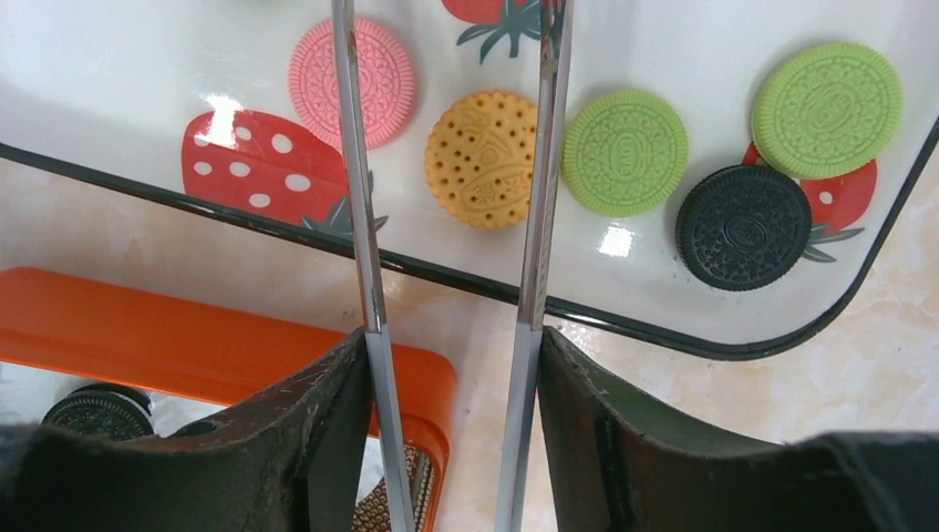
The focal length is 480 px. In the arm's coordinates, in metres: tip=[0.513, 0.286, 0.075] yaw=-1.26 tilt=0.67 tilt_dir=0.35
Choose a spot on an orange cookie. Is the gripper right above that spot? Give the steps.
Orange cookie: at (481, 143)
Spot straight below the gripper: (462, 295)
Gap right in the image ≈ 0.008 m
Gap up in the image ≈ 0.060 m
Image right, in the arm's axes = (cos(yaw), sin(yaw)) = (cos(-1.26), sin(-1.26)) = (0.306, -0.952)
Image up, in the arm's axes = (-sin(yaw), cos(yaw)) = (0.952, 0.306)
Move = gap right * image right + gap up * image up = 0.008 * (0.306, -0.952) + 0.060 * (0.952, 0.306) = (0.060, 0.011) m
New position = tip + move = (0.513, 0.286) + (0.060, 0.011) = (0.573, 0.297) m
Length of the move = sqrt(0.060^2 + 0.011^2) = 0.061 m
Lined up (within 0.02 m)? 0.061 >= 0.02, so no
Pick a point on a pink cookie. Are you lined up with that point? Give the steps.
Pink cookie: at (385, 71)
Spot straight below the gripper: (462, 295)
Gap right in the image ≈ -0.027 m
Gap up in the image ≈ 0.084 m
Image right, in the arm's axes = (cos(yaw), sin(yaw)) = (cos(-1.26), sin(-1.26)) = (0.306, -0.952)
Image up, in the arm's axes = (-sin(yaw), cos(yaw)) = (0.952, 0.306)
Move = gap right * image right + gap up * image up = -0.027 * (0.306, -0.952) + 0.084 * (0.952, 0.306) = (0.072, 0.051) m
New position = tip + move = (0.513, 0.286) + (0.072, 0.051) = (0.585, 0.337) m
Length of the move = sqrt(0.072^2 + 0.051^2) = 0.088 m
Lined up (within 0.02 m)? 0.088 >= 0.02, so no
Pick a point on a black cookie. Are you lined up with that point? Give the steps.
Black cookie: at (744, 213)
Spot straight below the gripper: (462, 295)
Gap right in the image ≈ 0.102 m
Gap up in the image ≈ 0.037 m
Image right, in the arm's axes = (cos(yaw), sin(yaw)) = (cos(-1.26), sin(-1.26)) = (0.306, -0.952)
Image up, in the arm's axes = (-sin(yaw), cos(yaw)) = (0.952, 0.306)
Move = gap right * image right + gap up * image up = 0.102 * (0.306, -0.952) + 0.037 * (0.952, 0.306) = (0.066, -0.086) m
New position = tip + move = (0.513, 0.286) + (0.066, -0.086) = (0.579, 0.200) m
Length of the move = sqrt(0.066^2 + (-0.086)^2) = 0.108 m
Lined up (within 0.02 m)? 0.108 >= 0.02, so no
